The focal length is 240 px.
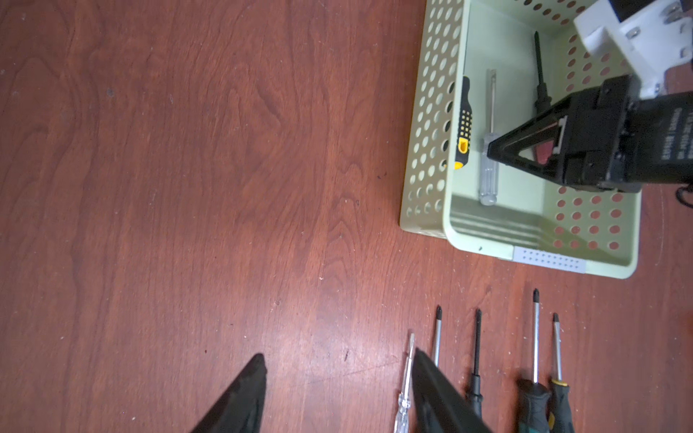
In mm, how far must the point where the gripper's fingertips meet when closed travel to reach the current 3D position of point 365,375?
173

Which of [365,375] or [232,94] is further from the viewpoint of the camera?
[365,375]

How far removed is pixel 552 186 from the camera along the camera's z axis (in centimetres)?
29.5

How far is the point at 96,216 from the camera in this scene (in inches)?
7.45

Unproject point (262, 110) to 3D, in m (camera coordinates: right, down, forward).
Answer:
(-0.074, -0.094, 0.224)

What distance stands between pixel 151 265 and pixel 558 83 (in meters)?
0.487

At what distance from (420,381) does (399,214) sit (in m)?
0.184

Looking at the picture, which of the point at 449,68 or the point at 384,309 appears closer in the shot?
the point at 449,68

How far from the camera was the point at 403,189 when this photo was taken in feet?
0.841

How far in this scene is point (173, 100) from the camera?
8.11 inches

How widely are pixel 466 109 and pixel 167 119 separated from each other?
0.281 m

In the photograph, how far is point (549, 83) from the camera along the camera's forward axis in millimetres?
311

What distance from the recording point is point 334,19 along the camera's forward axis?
246 mm

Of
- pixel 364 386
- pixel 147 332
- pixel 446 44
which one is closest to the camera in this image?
pixel 147 332

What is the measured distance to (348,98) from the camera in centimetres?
24.6

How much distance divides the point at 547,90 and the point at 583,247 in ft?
0.627

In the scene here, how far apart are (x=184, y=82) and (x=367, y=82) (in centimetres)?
16.9

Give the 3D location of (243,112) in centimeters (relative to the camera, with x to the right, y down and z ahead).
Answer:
(-9.0, -9.0, 22.0)

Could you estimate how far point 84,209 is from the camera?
18.8 centimetres

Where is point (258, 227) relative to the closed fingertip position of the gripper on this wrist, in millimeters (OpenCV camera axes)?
(-76, -43, 124)

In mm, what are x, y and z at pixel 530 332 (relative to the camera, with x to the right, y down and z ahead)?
(227, 128, 293)

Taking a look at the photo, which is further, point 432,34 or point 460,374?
point 460,374

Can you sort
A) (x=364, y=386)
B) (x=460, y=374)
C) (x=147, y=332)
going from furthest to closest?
(x=460, y=374), (x=364, y=386), (x=147, y=332)

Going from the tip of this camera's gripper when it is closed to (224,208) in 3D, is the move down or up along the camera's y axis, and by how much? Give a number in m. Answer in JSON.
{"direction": "up", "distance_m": 0.059}

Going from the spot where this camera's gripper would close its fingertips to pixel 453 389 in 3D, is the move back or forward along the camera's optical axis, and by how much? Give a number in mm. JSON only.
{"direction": "back", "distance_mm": 21}

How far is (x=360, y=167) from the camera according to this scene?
246 mm

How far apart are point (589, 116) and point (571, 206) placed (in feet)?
0.413
